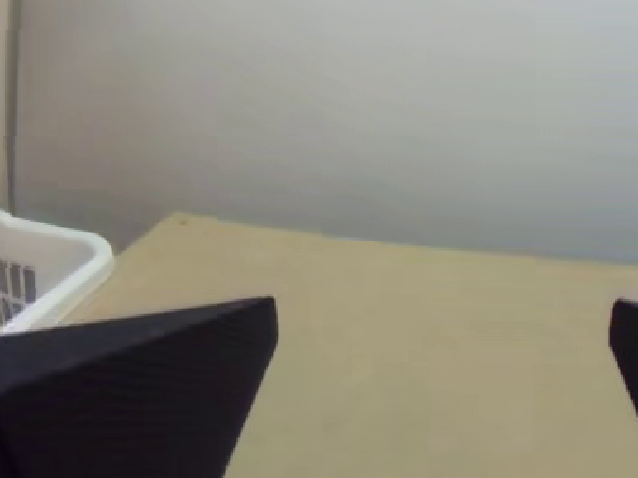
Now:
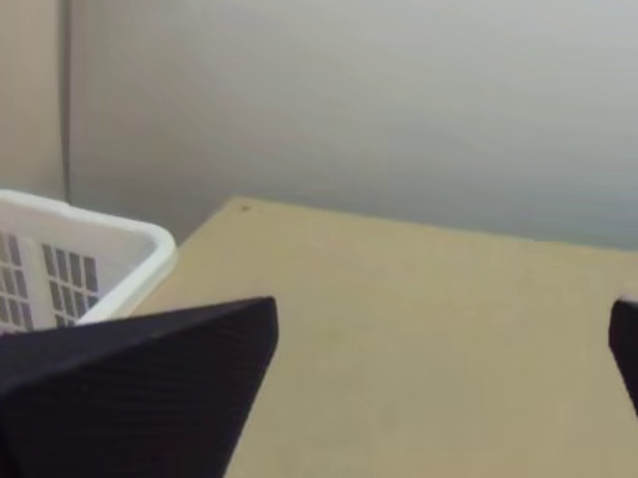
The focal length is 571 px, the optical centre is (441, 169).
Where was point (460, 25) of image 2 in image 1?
[406, 37]
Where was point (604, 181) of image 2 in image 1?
[554, 193]
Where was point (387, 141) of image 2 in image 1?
[333, 156]
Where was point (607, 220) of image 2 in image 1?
[559, 234]
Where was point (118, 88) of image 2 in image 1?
[64, 104]
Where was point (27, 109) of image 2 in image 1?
out of view
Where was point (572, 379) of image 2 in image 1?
[529, 378]
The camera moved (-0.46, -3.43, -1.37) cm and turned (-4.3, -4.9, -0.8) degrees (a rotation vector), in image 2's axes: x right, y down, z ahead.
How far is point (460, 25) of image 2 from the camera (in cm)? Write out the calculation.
Same point in image 1: (406, 37)
Lens distortion: small
With the camera's turn undone = (406, 37) rotated by (4.3, 4.9, 0.8) degrees = (457, -9)
Shift in y = -9 - 25 = -34 px
Pixels from centre = -9 - 169 = -178 px
Depth = (focal length × move down - pixels from centre × move ahead) / shift = (571 × (-3.43) - (-178) × (-1.37)) / (-34) = (-1958.53 - 243.86) / (-34) = -2202.39 / (-34) = 64.8 cm
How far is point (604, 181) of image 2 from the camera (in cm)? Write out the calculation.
Same point in image 1: (554, 193)
Lens distortion: small
With the camera's turn undone = (554, 193) rotated by (4.3, 4.9, 0.8) degrees = (606, 152)
Shift in y = 152 - 181 = -29 px
Pixels from centre = 152 - 169 = -17 px
Depth = (focal length × move down - pixels from centre × move ahead) / shift = (571 × (-3.43) - (-17) × (-1.37)) / (-29) = (-1958.53 - 23.29) / (-29) = -1981.82 / (-29) = 68.3 cm
